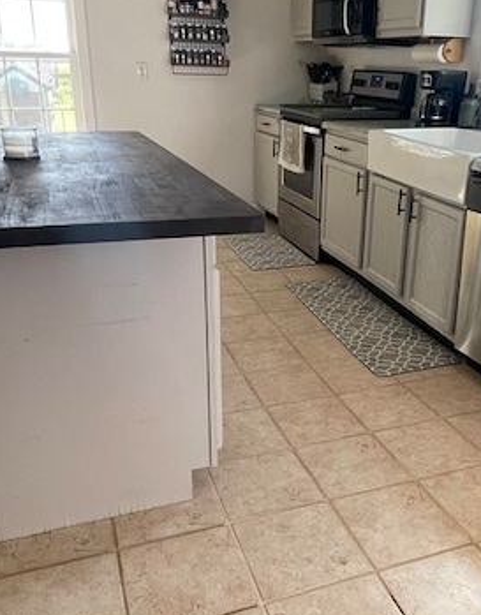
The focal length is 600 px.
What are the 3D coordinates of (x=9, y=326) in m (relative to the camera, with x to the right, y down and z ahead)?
(-0.55, 0.04, 1.51)

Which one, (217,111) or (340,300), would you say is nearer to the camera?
(340,300)

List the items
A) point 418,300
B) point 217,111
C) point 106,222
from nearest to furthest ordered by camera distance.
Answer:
point 106,222 → point 418,300 → point 217,111

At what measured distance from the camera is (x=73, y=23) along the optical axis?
171 inches

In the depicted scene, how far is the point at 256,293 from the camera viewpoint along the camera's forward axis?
3480 millimetres

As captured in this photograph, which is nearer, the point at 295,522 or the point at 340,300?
the point at 295,522

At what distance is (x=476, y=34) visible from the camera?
3.19 meters

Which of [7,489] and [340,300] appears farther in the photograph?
[340,300]

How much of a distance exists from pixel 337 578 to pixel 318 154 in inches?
107

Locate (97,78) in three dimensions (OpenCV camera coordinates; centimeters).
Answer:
(-102, -169, 448)

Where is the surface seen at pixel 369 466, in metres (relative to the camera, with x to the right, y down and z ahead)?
(0.44, 0.53, 2.00)

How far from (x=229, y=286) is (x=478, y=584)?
2.33 metres

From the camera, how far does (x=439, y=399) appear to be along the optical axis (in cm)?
240

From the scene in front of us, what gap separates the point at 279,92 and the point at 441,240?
2766 millimetres

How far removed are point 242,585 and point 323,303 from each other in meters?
1.96

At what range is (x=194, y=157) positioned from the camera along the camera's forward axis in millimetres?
4891

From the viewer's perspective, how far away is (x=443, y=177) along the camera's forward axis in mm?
2557

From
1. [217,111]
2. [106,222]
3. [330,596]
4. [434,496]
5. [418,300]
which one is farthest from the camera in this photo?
[217,111]

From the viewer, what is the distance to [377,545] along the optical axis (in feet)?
5.51

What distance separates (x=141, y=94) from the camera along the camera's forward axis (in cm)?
461

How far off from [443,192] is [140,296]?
1.62 metres

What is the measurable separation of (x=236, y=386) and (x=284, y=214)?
220 centimetres

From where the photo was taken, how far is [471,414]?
7.49 feet
